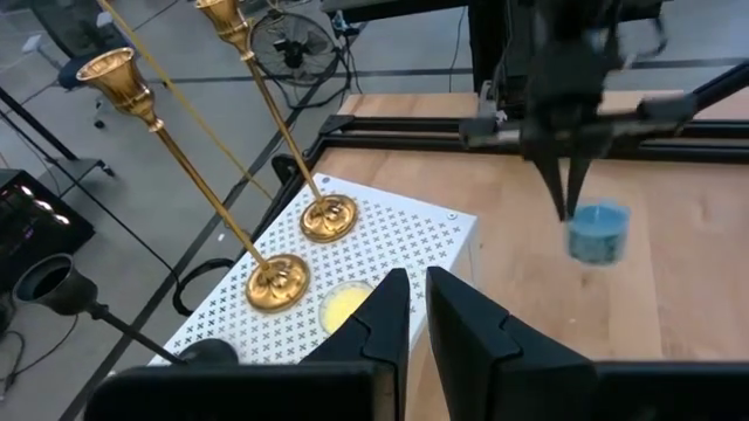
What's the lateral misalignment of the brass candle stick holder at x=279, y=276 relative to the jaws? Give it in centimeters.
left 10.8
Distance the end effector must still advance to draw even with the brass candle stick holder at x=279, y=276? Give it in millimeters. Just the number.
232
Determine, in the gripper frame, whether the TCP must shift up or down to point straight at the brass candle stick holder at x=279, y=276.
down
